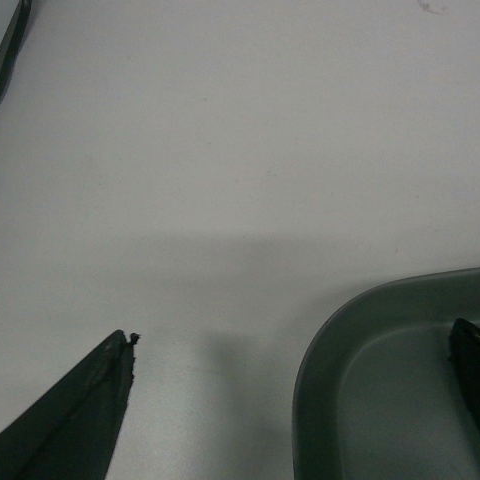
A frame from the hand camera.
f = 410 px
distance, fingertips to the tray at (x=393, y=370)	3.1 cm
